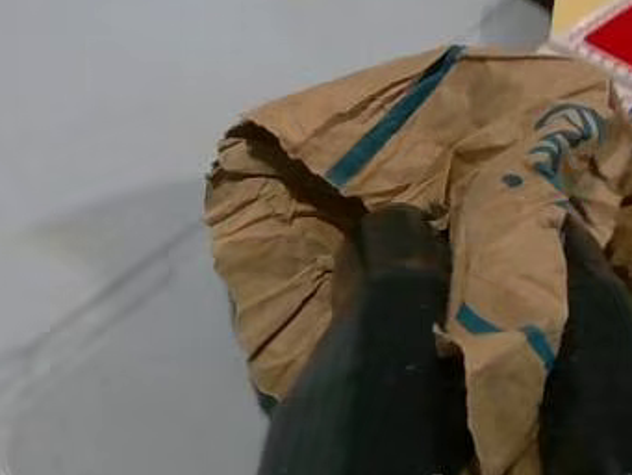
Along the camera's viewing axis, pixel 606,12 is 189 millimetres out.
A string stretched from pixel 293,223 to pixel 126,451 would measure 37 millimetres.
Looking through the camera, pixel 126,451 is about 106 millimetres away.
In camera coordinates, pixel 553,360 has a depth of 61 millimetres.
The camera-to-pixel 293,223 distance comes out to 109 millimetres.
